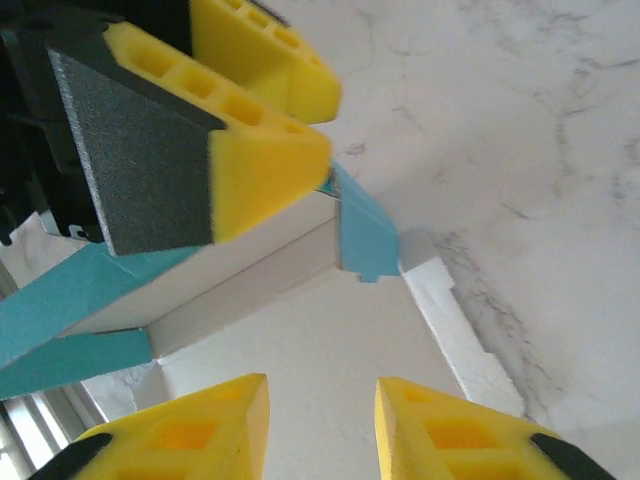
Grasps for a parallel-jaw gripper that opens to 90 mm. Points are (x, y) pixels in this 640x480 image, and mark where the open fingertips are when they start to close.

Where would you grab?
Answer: [[297, 235], [409, 232]]

